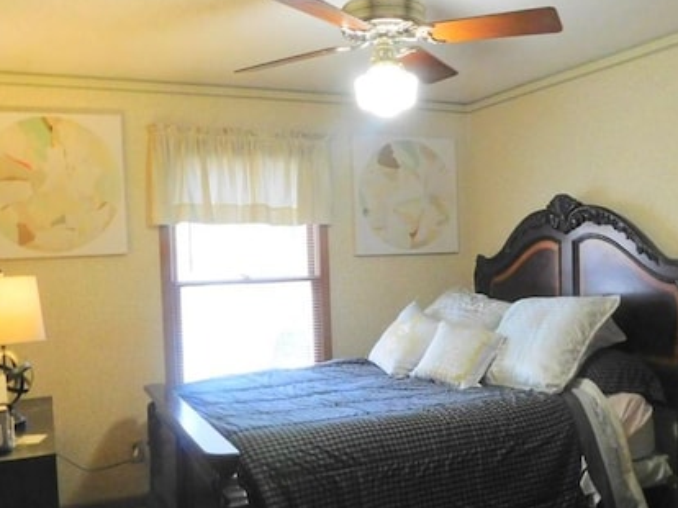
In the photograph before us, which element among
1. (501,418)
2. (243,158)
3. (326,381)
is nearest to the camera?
(501,418)

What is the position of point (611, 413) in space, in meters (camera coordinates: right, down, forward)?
(1.16, 0.68, 2.82)

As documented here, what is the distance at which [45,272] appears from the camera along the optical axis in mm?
3649

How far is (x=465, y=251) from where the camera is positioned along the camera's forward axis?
4.65 metres

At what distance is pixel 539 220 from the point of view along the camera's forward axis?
388 cm

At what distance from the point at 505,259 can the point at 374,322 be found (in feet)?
3.06

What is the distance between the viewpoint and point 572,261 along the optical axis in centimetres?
361

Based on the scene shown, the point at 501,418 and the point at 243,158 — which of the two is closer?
the point at 501,418

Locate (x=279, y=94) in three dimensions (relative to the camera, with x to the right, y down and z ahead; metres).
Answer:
(-0.37, -0.97, 4.14)

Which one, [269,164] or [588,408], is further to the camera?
[269,164]

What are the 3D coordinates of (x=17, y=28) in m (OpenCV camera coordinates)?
(-1.37, -0.96, 2.90)

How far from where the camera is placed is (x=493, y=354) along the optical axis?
3.22 metres

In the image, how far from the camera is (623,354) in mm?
3074

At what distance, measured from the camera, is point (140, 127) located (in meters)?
3.85

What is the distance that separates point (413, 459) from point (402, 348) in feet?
3.85

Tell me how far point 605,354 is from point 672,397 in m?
0.34

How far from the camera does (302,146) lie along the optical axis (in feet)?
13.6

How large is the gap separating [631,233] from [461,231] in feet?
4.93

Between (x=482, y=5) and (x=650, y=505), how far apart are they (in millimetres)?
2273

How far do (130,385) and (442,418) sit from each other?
79.2 inches

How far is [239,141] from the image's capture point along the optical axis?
13.1 feet

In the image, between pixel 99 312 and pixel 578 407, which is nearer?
pixel 578 407

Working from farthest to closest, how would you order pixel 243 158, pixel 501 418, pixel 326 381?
pixel 243 158
pixel 326 381
pixel 501 418
